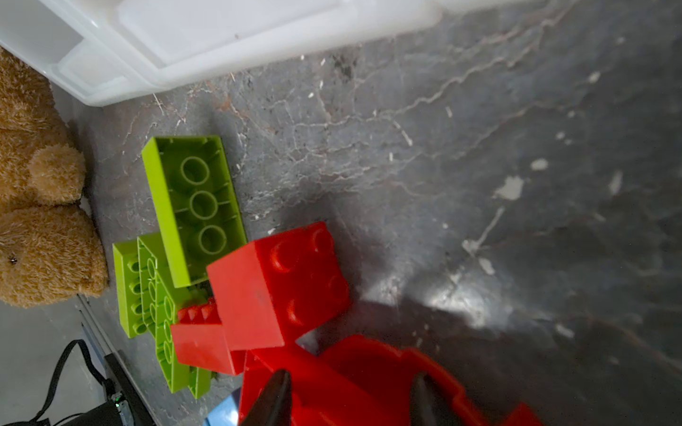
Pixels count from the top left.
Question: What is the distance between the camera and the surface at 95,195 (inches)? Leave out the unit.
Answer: 15

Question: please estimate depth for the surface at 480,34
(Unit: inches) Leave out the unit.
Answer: 3

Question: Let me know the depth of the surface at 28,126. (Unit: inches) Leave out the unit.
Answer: 14

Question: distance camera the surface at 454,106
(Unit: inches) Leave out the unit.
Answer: 3

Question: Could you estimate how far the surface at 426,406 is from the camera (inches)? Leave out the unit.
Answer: 3

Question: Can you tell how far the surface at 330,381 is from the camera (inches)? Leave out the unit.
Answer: 4

